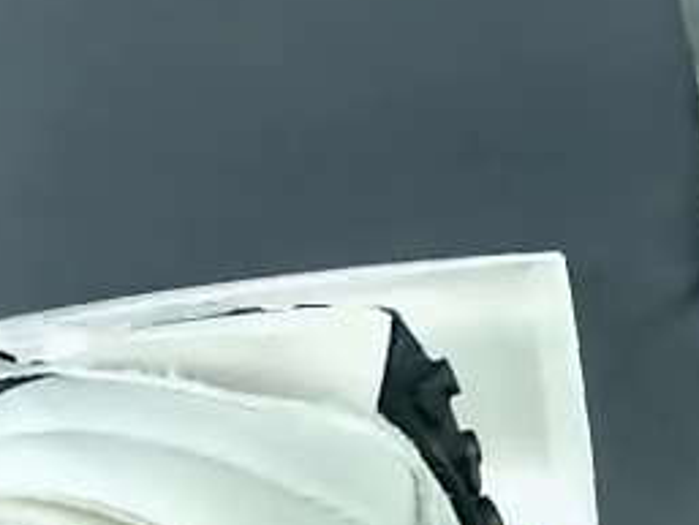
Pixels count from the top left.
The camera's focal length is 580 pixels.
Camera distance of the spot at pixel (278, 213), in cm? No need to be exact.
About 36 cm
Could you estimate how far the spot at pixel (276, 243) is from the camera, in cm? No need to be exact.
About 36 cm
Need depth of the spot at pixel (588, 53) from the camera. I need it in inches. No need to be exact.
About 12 in
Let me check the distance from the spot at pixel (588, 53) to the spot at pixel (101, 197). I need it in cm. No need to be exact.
About 34 cm
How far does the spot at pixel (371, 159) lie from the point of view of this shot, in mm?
About 342 mm
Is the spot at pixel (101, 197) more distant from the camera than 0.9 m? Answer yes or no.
No
